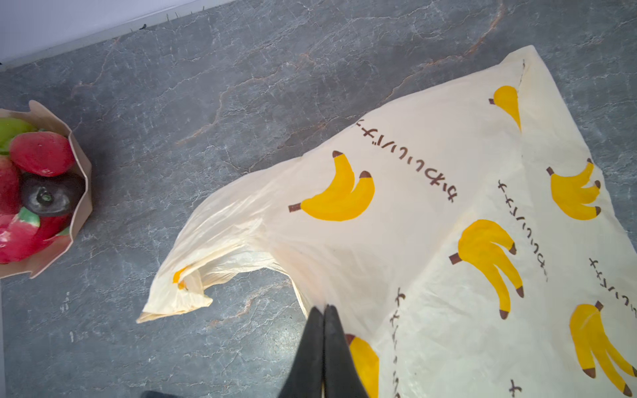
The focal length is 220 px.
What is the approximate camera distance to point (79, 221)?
32.4 cm

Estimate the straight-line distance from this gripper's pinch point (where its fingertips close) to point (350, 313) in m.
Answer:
0.032

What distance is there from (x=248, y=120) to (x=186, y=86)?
123 mm

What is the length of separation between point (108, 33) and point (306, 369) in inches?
23.11

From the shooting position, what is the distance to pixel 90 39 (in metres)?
0.404

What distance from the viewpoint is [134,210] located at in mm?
368

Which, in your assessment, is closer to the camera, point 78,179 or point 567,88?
point 567,88

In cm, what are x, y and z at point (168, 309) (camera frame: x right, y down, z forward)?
(-11.1, 8.0, 16.2)

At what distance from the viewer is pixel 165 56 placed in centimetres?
36.7

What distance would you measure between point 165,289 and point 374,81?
311 millimetres

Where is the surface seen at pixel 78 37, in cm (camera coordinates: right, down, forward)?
(-44.6, -26.4, 41.0)

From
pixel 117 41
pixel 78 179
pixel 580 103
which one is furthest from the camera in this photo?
pixel 117 41

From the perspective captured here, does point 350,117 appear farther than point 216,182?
No

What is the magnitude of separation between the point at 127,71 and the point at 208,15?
0.551 ft

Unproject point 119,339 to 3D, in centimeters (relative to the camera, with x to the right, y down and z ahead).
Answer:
(-33.2, 22.7, 36.6)

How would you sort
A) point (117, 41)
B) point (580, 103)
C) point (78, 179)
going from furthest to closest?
point (117, 41) → point (78, 179) → point (580, 103)

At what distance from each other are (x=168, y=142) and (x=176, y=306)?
0.940 feet

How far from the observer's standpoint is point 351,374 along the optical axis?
2.38 inches

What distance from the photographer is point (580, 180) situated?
0.223 metres

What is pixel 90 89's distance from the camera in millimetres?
394

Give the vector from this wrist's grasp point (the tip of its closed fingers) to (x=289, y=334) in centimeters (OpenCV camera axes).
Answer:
(-4.3, 13.7, 21.9)

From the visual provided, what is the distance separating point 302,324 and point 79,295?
1.301 feet

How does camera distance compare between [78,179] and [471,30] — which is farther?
[78,179]

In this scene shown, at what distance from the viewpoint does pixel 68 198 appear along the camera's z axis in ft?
0.995

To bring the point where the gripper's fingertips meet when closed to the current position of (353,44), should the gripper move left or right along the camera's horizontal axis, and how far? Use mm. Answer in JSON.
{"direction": "right", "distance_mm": 46}

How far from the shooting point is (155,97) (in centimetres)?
36.8

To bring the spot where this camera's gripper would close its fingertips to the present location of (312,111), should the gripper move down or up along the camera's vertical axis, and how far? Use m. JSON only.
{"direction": "up", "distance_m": 0.157}
